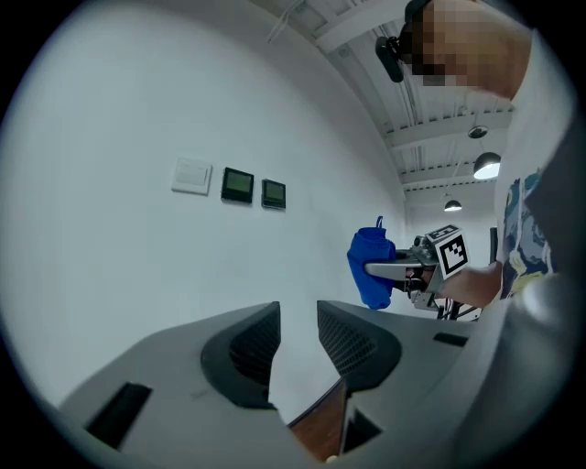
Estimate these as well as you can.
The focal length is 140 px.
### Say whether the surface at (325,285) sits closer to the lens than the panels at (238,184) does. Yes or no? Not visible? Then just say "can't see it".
no

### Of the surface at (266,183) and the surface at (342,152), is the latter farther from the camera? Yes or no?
yes

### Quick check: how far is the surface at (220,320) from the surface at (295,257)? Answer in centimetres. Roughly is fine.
41

